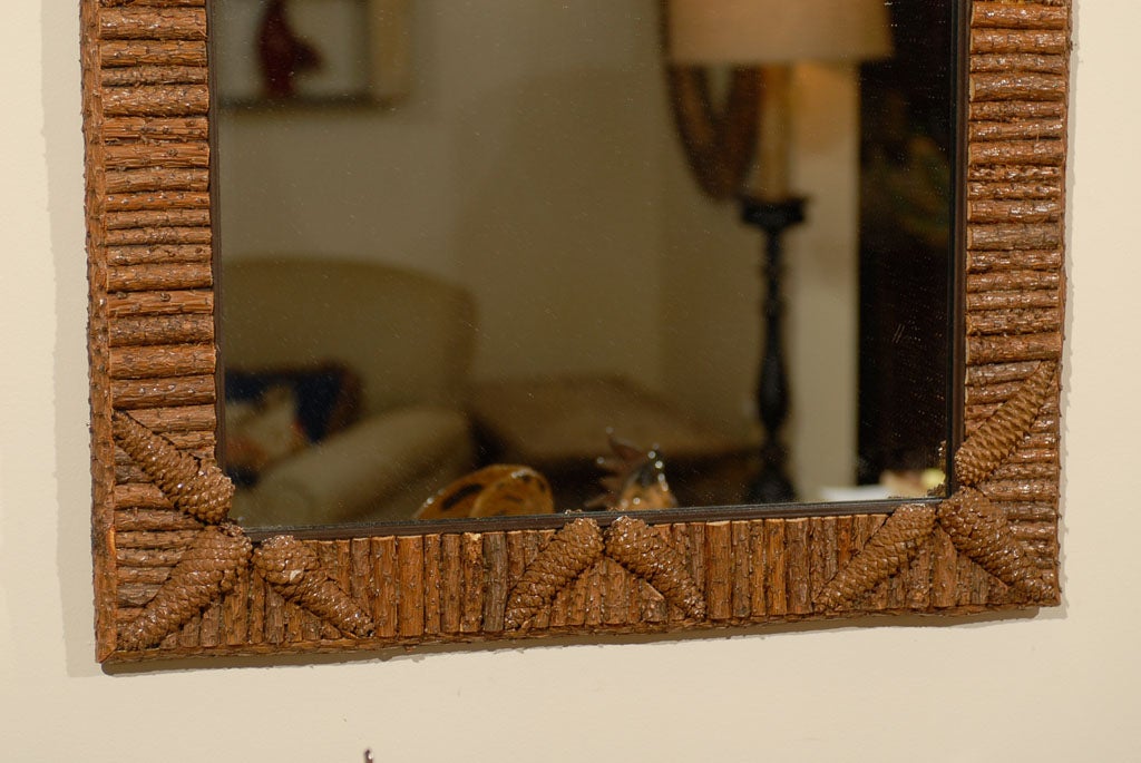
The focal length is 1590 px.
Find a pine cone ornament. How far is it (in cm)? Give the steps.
Location: (191, 585)
Edges: (128, 649), (242, 532)
Apparent size = sqrt((242 - 128)**2 + (649 - 532)**2) = 163 px
Actual size ~ 11.5 cm
Distance = focal length * actual size / apparent size = 1590 * 11.5 / 163 = 112.2 cm
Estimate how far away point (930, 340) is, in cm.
119.5
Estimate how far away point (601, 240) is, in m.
1.168
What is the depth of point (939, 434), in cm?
119.9
